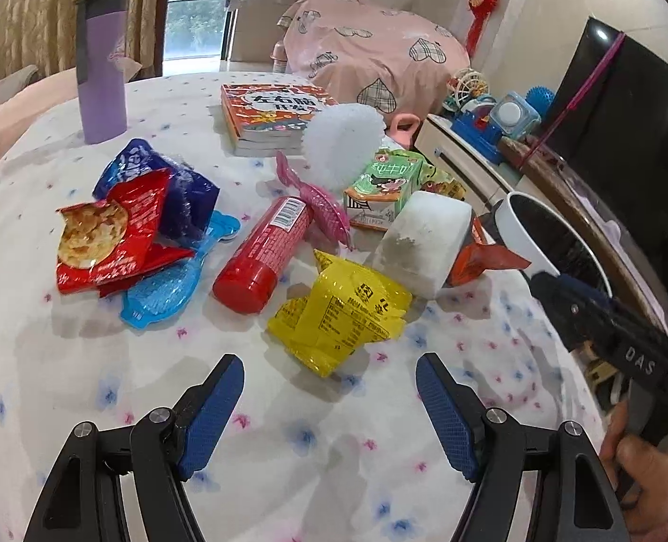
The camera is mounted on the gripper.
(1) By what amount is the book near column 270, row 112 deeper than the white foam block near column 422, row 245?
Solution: Something like 4.1 inches.
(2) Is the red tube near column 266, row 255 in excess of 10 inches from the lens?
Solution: Nope
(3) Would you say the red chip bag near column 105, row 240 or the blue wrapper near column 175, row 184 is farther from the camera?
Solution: Farther: the blue wrapper
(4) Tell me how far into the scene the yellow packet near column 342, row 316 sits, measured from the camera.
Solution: The depth is 5.2 inches.
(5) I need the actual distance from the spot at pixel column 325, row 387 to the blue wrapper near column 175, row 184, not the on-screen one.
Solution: It's about 5.5 inches.
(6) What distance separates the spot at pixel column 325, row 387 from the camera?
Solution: Roughly 5.7 inches from the viewpoint.
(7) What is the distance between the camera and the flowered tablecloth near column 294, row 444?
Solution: I'd say 4.8 inches.
